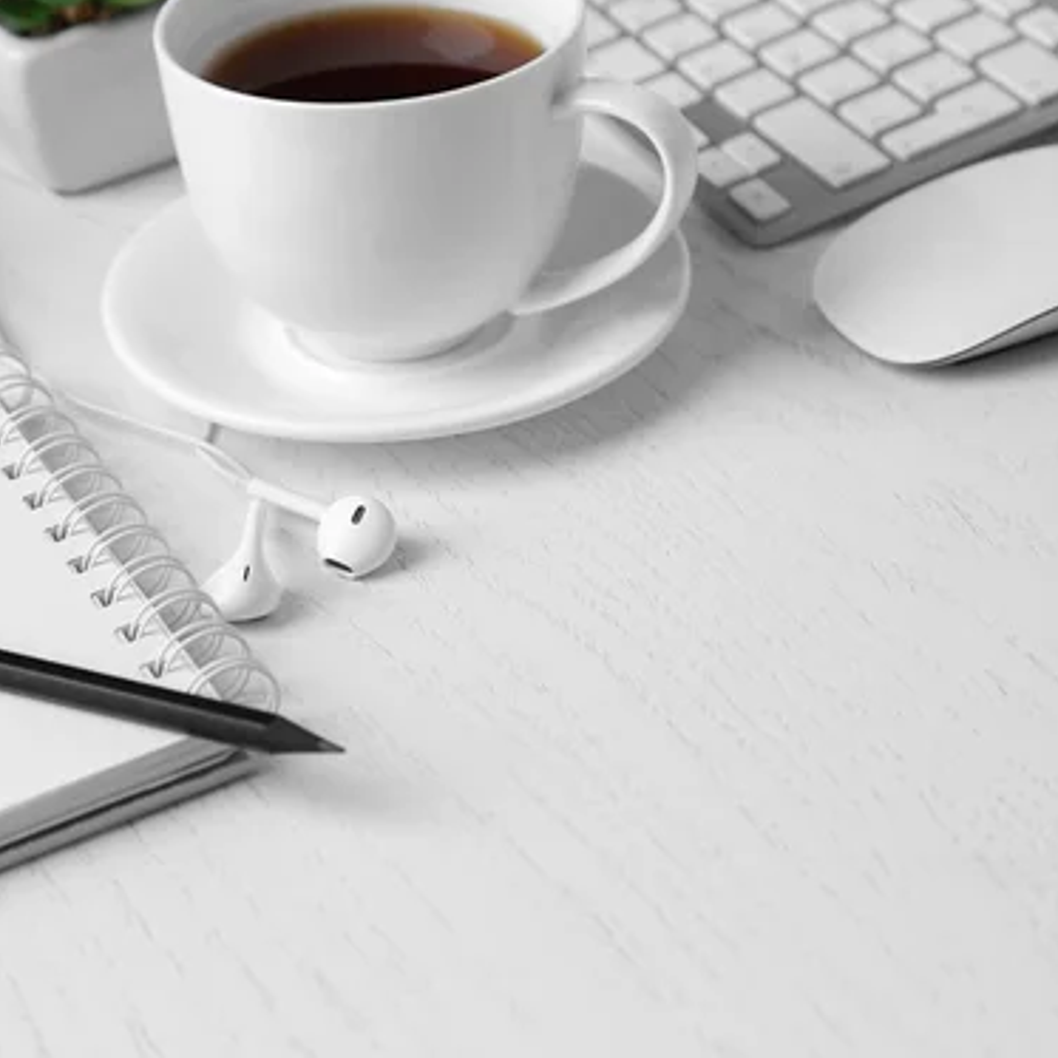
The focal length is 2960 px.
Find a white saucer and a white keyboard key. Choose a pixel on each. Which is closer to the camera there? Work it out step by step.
White saucer: pixel (415, 395), depth ≈ 65.7 cm
White keyboard key: pixel (821, 143), depth ≈ 73.5 cm
Comparison: 65.7 < 73.5
Closer to the camera: white saucer
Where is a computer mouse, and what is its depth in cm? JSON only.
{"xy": [1039, 251], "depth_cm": 66.9}
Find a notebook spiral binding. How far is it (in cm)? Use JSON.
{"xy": [106, 529], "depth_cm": 63.2}
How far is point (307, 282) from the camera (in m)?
0.640
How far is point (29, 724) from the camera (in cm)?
58.1
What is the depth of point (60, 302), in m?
0.717
